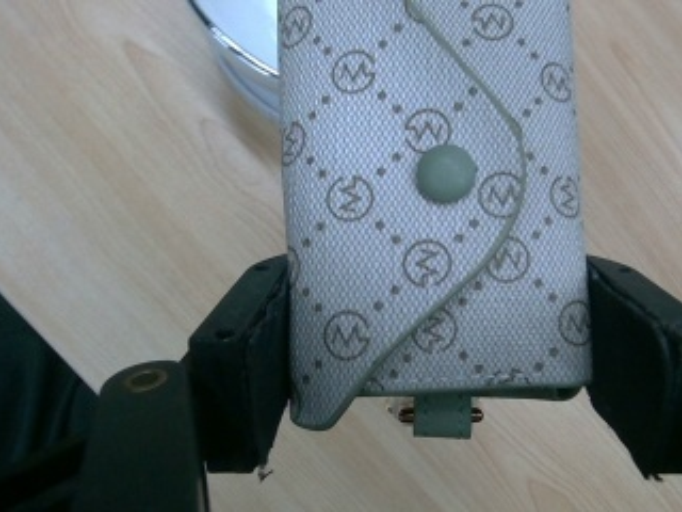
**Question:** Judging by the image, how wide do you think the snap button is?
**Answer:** 1.1 cm

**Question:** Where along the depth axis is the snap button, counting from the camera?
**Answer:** 8.1 cm

